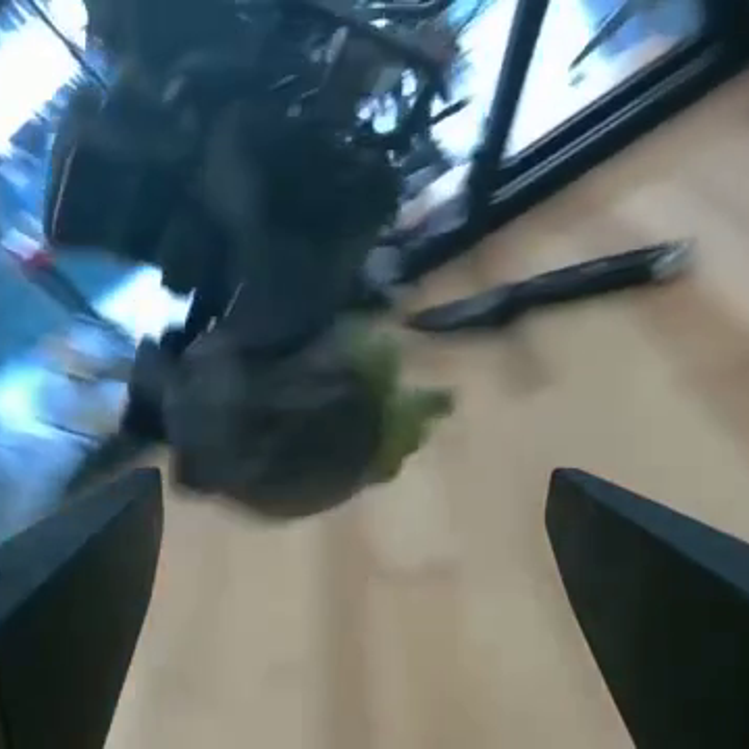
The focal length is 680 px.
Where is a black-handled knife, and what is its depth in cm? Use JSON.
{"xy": [656, 263], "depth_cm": 38.8}
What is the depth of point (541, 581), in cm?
28.9
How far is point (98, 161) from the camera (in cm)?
23.0
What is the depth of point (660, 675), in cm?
7.9
